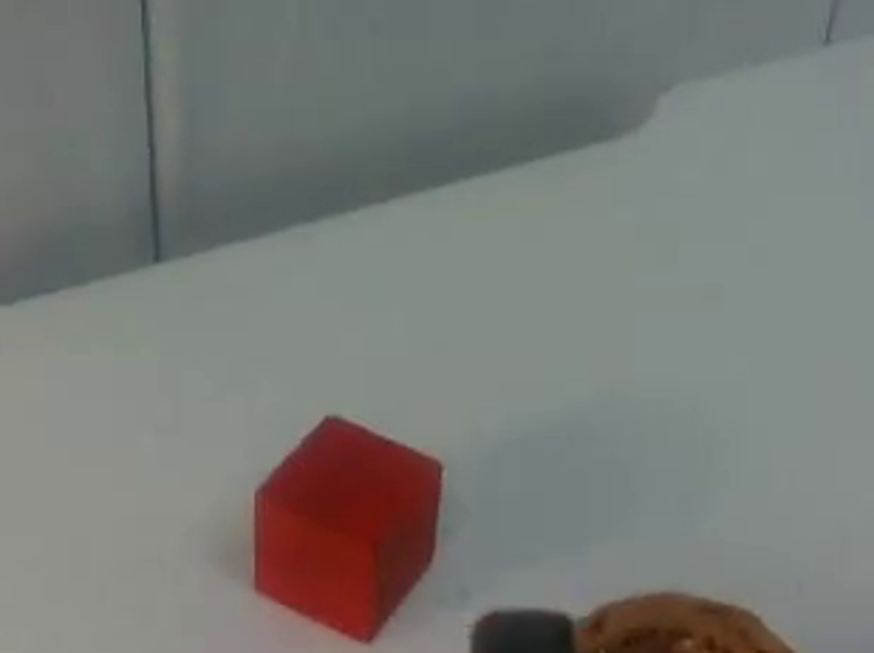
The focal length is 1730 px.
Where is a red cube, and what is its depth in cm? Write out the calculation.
Location: (346, 510)
Edges: (301, 612), (387, 440)
Size in the image = √((387 - 301)² + (612 - 440)²) = 192 px
Actual size ≈ 6.7 cm
Depth = focal length × actual size / size in the image = 1730 × 6.7 / 192 = 60.4 cm
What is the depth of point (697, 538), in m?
0.655
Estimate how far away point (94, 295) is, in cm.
75.4
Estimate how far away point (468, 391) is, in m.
0.716
